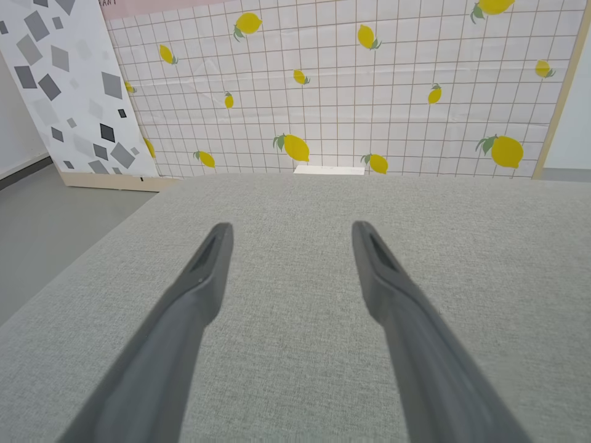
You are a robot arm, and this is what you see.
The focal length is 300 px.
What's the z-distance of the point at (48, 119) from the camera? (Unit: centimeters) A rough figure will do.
Somewhere near 113 cm.
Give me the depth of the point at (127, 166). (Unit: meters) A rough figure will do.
About 1.17 m.
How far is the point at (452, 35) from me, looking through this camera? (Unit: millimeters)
The camera is 697 mm from the point at (452, 35).
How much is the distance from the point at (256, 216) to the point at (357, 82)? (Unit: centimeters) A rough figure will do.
I get 62 cm.
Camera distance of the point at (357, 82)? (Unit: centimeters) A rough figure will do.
80 cm or so.
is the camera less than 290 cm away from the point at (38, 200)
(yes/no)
yes
